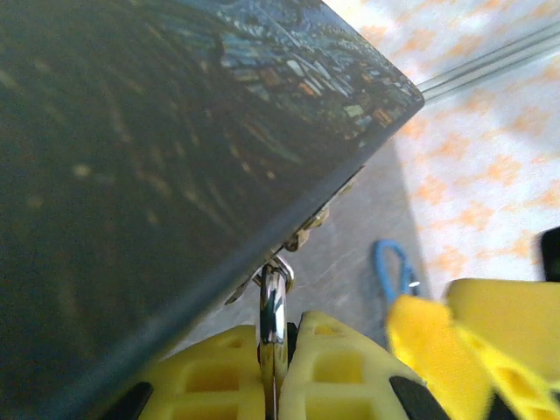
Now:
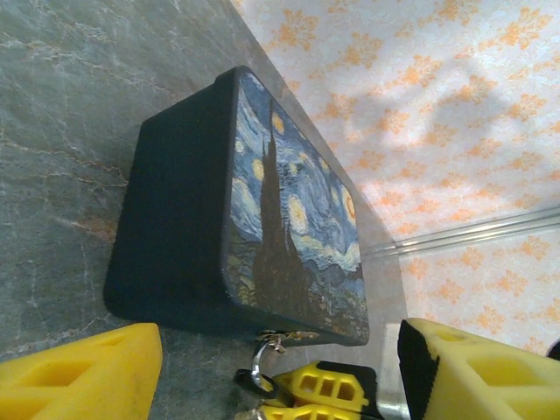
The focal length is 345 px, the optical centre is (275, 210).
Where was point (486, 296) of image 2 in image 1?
[497, 143]
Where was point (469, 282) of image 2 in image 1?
[476, 131]
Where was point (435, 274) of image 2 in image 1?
[435, 130]
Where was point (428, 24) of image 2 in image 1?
out of view
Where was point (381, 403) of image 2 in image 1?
moved
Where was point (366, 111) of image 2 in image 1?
out of view
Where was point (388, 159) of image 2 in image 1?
out of view
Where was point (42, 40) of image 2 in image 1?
out of view
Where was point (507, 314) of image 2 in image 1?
[523, 160]
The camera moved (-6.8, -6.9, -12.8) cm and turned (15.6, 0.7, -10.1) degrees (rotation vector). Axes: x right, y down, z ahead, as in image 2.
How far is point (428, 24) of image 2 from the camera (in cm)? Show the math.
In image 1: out of view, so can't triangulate
Depth by eye ~ 42.8 cm
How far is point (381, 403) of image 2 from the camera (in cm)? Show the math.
In image 1: it moved, so can't triangulate
Depth by eye ~ 14.3 cm
